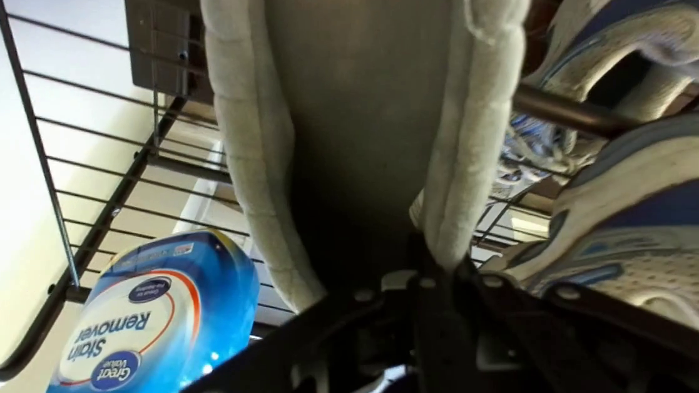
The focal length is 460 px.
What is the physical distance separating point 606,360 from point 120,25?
62.7 centimetres

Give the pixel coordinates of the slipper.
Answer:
[363, 92]

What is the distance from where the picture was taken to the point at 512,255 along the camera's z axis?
0.990ft

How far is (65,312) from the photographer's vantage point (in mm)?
390

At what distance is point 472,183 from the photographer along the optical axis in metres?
0.126

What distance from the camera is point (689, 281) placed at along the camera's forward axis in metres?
0.193

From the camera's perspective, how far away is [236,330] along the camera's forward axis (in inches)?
11.31

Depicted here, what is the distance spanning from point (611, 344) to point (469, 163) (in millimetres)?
56

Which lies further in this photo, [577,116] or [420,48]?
[577,116]

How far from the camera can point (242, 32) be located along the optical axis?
12.0cm

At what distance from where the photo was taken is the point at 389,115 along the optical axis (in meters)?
0.142

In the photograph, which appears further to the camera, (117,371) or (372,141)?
(117,371)

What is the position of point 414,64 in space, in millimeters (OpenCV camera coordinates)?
(19, -38, 131)

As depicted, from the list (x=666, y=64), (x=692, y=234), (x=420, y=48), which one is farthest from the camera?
(x=666, y=64)

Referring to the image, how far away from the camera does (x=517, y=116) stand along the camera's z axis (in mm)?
354

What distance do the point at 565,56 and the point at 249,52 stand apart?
0.911 ft

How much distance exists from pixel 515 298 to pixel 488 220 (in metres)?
0.484

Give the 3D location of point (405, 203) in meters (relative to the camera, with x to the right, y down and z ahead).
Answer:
(0.019, 0.003, 0.157)
